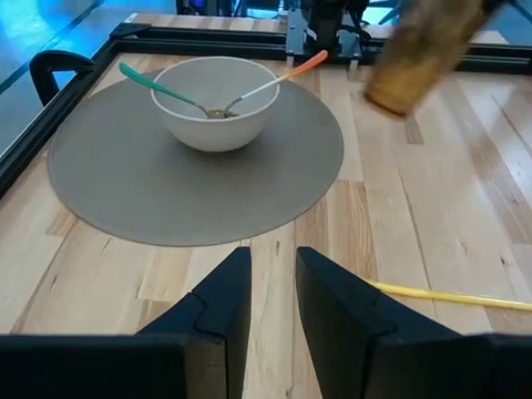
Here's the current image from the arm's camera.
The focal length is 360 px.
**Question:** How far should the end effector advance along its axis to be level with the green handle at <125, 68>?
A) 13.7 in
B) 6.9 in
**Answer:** A) 13.7 in

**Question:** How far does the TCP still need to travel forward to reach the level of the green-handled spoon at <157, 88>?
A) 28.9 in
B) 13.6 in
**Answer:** B) 13.6 in

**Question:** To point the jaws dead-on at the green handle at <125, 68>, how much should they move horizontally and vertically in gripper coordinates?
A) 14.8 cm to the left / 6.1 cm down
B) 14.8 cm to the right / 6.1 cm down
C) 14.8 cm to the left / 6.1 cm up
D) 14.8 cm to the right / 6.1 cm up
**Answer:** C) 14.8 cm to the left / 6.1 cm up

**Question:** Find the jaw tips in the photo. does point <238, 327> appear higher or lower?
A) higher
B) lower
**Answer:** B) lower

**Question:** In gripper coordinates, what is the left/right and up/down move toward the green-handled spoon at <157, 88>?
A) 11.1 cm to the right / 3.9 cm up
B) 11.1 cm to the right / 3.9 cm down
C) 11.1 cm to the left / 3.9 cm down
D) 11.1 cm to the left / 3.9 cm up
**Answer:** D) 11.1 cm to the left / 3.9 cm up

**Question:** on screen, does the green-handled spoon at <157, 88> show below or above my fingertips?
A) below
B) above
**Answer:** B) above

